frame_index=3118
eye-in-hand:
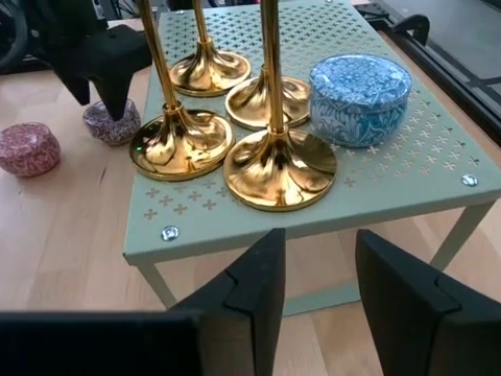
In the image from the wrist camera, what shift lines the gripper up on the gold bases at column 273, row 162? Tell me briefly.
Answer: 0.021 m left and 0.002 m up, then it's aligned.
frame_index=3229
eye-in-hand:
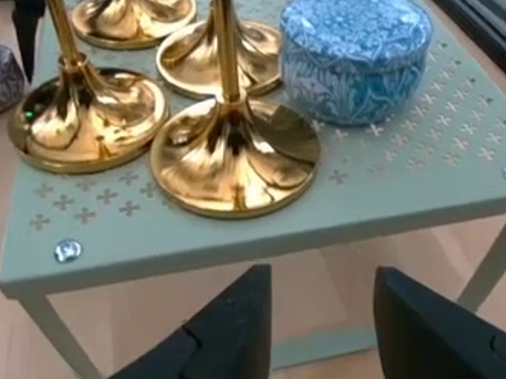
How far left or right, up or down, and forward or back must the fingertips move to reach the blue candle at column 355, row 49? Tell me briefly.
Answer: Roughly 0.017 m right, 0.044 m up and 0.100 m forward.
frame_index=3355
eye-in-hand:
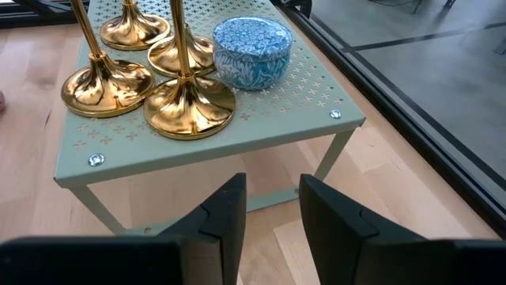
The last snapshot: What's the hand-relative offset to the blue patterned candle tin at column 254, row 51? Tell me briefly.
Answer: Roughly 0.009 m left, 0.051 m up and 0.098 m forward.
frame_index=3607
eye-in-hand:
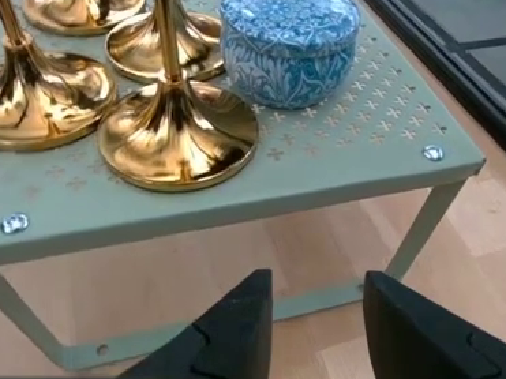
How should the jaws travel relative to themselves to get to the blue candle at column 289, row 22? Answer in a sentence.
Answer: The fingertips need to go 0.007 m left, 0.066 m up and 0.107 m forward.
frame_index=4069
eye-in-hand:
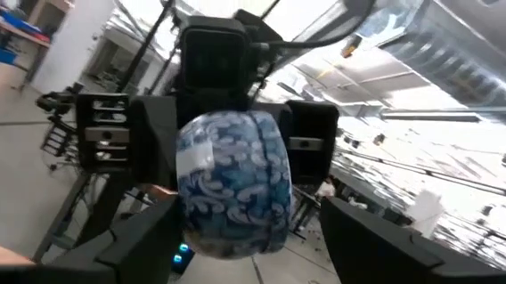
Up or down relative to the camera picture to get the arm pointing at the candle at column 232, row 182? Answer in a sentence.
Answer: Move up in the image.
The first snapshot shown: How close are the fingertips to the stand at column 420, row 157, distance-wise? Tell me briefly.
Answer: About 0.127 m straight-line.
